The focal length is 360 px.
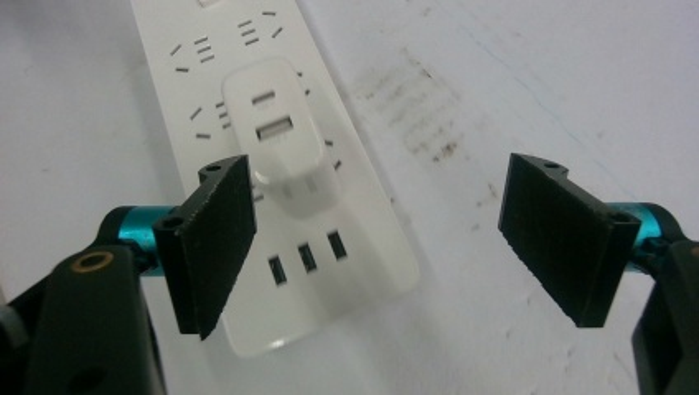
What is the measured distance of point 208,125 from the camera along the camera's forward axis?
0.581 ft

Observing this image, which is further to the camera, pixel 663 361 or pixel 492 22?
pixel 492 22

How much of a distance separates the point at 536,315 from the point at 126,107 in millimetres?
256

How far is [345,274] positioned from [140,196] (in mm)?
130

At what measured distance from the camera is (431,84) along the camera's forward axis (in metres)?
0.21

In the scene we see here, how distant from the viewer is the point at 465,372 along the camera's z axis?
0.542 ft

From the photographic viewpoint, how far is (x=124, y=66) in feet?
0.74

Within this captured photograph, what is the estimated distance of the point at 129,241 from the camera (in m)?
0.08

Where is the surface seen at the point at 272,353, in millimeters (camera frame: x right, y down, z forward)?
(-37, 76, 173)

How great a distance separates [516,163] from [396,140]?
0.10 metres

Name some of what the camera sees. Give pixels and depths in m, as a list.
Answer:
- white charger (281,148): 0.169 m

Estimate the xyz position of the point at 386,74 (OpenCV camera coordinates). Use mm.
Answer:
(22, -73, 213)

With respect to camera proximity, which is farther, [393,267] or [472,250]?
[472,250]

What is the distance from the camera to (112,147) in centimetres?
21.1

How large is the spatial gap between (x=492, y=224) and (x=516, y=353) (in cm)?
6.2

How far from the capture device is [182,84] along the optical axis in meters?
0.18

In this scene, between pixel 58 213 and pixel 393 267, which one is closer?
pixel 393 267

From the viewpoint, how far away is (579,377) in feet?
0.53
